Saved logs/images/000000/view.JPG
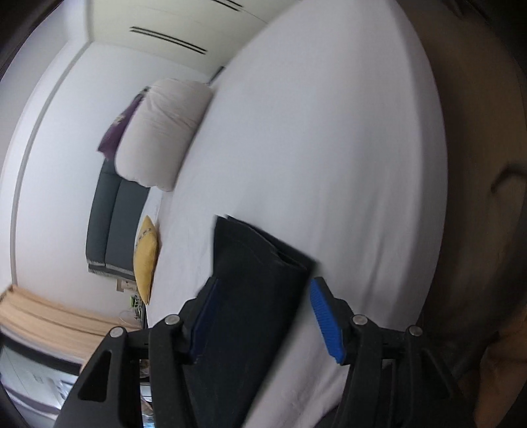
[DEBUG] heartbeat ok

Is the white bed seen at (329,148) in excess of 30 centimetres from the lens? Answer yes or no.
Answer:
no
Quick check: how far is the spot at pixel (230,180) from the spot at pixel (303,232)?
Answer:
roughly 23.9 centimetres
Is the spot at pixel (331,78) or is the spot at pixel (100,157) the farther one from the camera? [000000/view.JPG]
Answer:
the spot at pixel (100,157)
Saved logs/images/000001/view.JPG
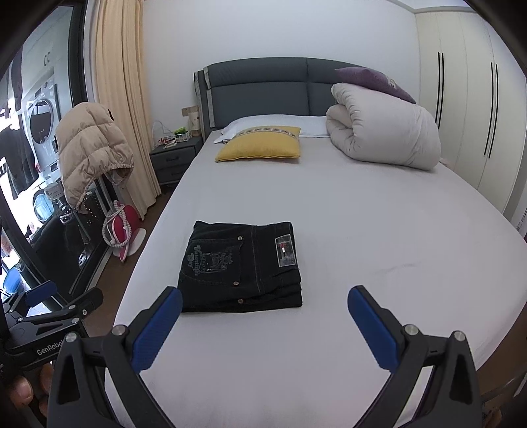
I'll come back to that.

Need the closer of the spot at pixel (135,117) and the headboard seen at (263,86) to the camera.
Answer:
the spot at pixel (135,117)
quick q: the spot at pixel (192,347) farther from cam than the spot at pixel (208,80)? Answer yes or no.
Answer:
no
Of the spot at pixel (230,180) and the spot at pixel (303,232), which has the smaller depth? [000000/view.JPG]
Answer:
the spot at pixel (303,232)
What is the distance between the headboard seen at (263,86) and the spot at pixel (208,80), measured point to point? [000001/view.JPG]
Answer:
roughly 53.4 centimetres
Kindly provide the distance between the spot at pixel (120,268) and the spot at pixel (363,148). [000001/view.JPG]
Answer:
roughly 167.8 centimetres
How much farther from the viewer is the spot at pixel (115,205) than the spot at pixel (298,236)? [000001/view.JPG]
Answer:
roughly 59.6 centimetres
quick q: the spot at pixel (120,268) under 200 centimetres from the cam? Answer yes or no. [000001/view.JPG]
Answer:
yes
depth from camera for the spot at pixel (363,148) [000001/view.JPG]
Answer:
roughly 86.7 centimetres
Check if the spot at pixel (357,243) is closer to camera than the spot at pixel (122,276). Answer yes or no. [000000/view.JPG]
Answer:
yes
